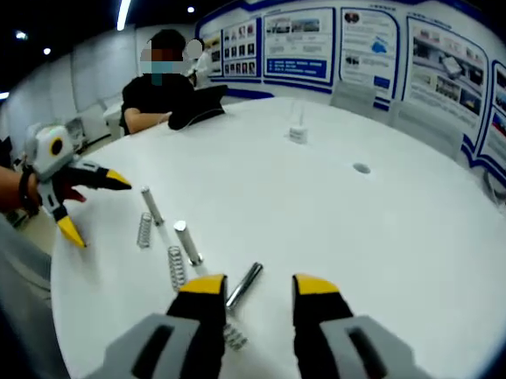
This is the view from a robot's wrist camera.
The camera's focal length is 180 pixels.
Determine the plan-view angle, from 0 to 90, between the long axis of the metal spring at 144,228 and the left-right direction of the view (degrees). 75
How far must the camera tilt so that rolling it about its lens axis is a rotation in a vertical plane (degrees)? 37
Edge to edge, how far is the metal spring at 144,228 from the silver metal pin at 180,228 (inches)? 2.5
